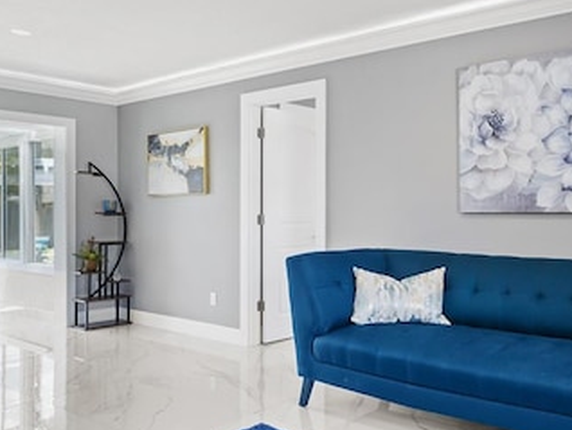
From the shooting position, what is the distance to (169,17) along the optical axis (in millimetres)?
4204

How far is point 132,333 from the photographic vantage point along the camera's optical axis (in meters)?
6.09

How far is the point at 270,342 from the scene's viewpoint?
216 inches

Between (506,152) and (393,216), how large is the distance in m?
0.98

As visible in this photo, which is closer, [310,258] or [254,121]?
[310,258]

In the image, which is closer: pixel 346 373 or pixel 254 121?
pixel 346 373

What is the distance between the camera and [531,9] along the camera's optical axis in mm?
3479

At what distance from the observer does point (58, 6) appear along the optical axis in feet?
13.4

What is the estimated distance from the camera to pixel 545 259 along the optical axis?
3.32 metres

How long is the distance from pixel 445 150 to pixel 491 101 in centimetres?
46

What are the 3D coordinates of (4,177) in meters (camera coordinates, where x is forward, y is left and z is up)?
(8.60, 3.57, 0.49)

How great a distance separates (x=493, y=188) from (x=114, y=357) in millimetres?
3278

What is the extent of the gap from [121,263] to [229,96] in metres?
2.36

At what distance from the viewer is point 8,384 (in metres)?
4.47

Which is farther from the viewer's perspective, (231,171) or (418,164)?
(231,171)

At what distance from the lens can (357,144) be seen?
449cm

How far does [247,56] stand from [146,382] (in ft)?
8.71

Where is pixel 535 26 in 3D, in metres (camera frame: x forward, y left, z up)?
(3.51, -1.51, 1.15)

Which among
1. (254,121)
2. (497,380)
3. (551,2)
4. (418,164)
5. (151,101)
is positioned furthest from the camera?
(151,101)

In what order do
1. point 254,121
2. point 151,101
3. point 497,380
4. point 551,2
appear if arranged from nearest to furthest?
point 497,380 < point 551,2 < point 254,121 < point 151,101

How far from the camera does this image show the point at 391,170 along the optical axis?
427 centimetres

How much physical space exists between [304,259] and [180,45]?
2215 mm

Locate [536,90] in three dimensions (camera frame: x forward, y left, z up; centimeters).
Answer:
(345, -149, 74)
